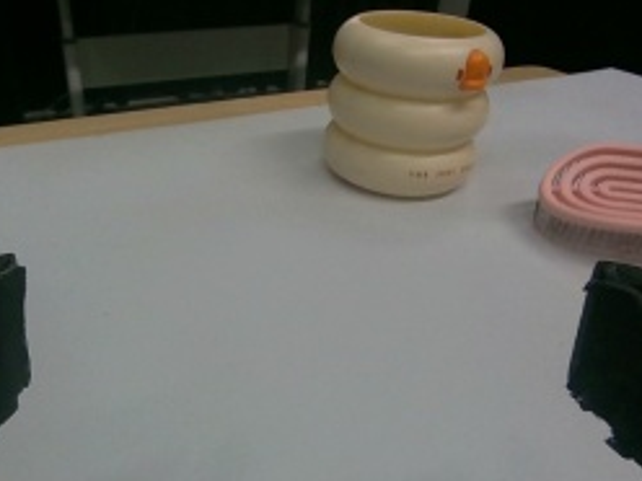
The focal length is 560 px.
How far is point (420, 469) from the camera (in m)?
0.197
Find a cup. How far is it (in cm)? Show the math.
Position in the image: (418, 58)
Opposite edges: (327, 94), (486, 112)
Size in the image = √((486 - 327)² + (112 - 94)²) = 160 px
Actual size ≈ 9.8 cm
Distance = focal length · actual size / size in the image = 560 · 9.8 / 160 = 34.3 cm
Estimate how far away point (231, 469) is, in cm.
19.4
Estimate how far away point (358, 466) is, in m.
0.197
